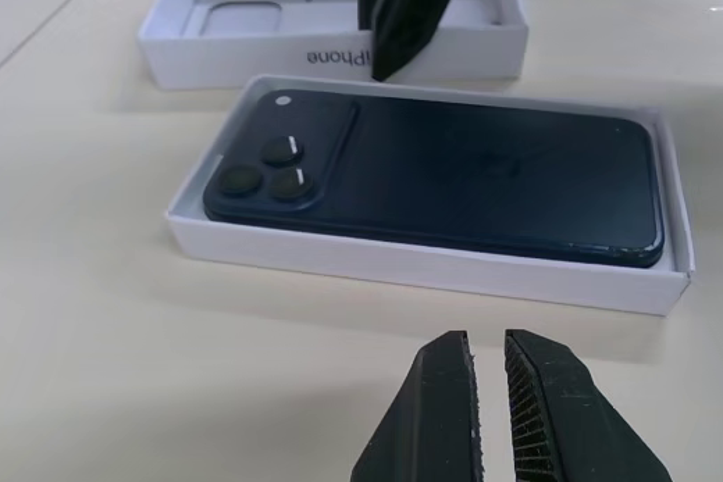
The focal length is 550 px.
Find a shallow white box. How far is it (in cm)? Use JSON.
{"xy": [409, 263], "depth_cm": 18.6}
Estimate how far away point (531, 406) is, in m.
0.076
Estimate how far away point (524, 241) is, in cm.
18.5
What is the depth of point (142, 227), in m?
0.207
